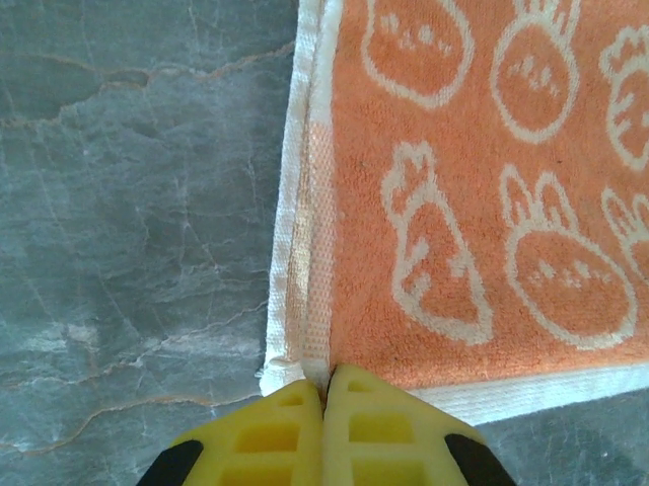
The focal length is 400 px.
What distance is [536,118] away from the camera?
0.15 m

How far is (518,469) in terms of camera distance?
8.11 inches

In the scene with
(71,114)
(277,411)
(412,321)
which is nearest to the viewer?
(277,411)

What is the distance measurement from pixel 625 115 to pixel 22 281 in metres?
0.23

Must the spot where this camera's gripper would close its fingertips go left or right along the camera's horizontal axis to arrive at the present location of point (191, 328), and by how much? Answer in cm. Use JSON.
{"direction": "left", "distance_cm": 4.4}

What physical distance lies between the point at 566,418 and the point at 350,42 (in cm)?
21.8

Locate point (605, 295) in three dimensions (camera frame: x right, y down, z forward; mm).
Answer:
(118, 21, 163)

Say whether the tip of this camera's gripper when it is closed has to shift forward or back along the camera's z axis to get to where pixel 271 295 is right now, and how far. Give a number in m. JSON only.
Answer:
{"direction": "forward", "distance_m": 0.042}

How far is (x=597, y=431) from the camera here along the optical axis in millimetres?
224

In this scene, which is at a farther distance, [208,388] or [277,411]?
[208,388]

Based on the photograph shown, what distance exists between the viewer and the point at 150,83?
11.4 cm

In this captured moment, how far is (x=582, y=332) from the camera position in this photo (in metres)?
0.15

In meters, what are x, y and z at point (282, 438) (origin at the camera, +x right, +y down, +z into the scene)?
(-0.007, 0.036, 0.072)

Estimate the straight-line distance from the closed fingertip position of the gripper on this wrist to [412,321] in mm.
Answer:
50

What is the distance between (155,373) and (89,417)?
0.93 inches

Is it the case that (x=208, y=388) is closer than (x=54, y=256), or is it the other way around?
(x=54, y=256)

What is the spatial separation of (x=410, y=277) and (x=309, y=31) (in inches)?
3.37

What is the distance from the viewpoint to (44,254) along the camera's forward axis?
4.43 inches

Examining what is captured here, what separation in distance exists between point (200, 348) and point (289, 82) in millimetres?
93

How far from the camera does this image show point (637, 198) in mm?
174

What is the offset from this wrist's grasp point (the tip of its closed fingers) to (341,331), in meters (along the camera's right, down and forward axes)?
(0.005, -0.008, 0.029)

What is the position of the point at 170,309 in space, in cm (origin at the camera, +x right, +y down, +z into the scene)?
(-4.8, 2.1, 12.8)

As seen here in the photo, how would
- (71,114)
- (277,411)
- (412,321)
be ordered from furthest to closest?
1. (412,321)
2. (71,114)
3. (277,411)

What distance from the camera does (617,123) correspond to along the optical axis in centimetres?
16.9

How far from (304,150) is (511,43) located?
0.296ft

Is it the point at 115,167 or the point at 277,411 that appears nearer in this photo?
the point at 277,411

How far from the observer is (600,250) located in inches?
6.50
